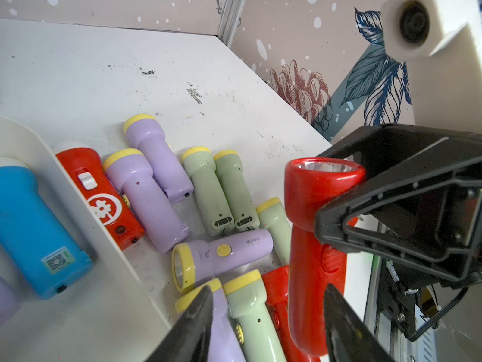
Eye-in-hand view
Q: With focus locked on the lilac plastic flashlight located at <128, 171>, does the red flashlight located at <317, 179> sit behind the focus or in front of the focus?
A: In front of the focus
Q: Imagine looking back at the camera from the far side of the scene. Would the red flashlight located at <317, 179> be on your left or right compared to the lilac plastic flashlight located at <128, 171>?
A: Left
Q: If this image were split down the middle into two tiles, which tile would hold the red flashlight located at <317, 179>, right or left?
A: Right
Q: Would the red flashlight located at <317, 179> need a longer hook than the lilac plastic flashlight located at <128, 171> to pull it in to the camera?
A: No
